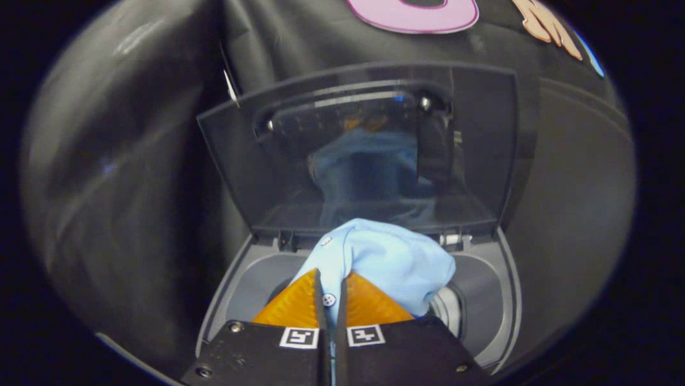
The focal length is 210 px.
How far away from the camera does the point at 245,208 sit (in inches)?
10.53

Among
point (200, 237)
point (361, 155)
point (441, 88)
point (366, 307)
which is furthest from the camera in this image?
point (200, 237)

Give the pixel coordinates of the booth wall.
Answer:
[129,160]

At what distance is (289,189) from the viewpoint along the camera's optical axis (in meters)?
0.242

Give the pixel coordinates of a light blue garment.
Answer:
(390,256)

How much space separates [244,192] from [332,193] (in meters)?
0.115

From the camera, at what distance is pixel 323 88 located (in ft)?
0.534

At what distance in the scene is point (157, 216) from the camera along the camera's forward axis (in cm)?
21.2

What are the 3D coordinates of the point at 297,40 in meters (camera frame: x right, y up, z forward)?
(-0.084, 0.341, 0.301)

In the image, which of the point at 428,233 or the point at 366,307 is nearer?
the point at 366,307

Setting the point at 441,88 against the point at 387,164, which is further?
the point at 387,164

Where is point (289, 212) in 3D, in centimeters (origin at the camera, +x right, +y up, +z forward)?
(-6.7, -2.9, 26.2)

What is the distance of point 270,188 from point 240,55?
0.343 metres

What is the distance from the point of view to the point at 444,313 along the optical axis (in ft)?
0.650

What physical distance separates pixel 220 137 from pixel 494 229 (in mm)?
356

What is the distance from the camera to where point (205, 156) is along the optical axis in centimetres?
30.6

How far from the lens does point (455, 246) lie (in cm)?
21.8

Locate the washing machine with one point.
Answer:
(496, 308)

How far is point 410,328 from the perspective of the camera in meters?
0.064

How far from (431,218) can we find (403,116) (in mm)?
134
